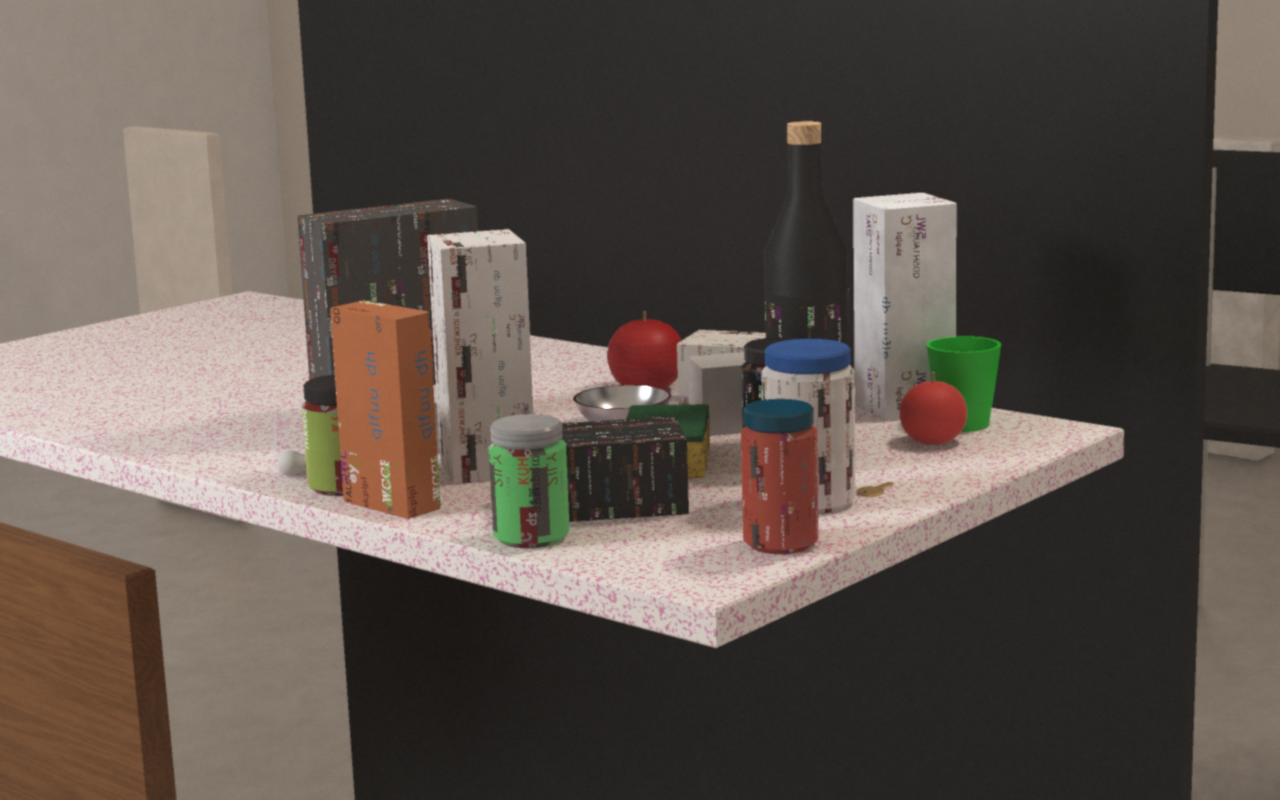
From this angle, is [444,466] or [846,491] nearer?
[846,491]

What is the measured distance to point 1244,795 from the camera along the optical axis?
311.3 cm

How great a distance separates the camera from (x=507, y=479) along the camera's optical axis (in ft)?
5.460

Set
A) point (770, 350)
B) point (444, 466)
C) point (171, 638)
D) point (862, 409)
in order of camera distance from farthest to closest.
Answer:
1. point (171, 638)
2. point (862, 409)
3. point (444, 466)
4. point (770, 350)

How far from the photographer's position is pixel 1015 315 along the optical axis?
7.149 ft

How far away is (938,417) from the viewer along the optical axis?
6.270ft

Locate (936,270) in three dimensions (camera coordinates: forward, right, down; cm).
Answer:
(200.7, 28.4, -12.4)

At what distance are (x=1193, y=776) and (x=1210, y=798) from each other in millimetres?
79

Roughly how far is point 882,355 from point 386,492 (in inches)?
20.56

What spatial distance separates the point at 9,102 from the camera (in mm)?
5591

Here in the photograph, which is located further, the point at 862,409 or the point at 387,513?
the point at 862,409

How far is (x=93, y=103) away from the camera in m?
5.842

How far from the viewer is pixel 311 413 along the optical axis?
182.5 centimetres

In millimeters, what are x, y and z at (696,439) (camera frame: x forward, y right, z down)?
(1849, 50, 35)

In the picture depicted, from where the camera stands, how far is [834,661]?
2435 millimetres

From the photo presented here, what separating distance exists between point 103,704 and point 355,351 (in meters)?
1.154

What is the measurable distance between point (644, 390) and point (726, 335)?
0.342 feet

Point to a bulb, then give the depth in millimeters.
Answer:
(291, 463), 1897 millimeters
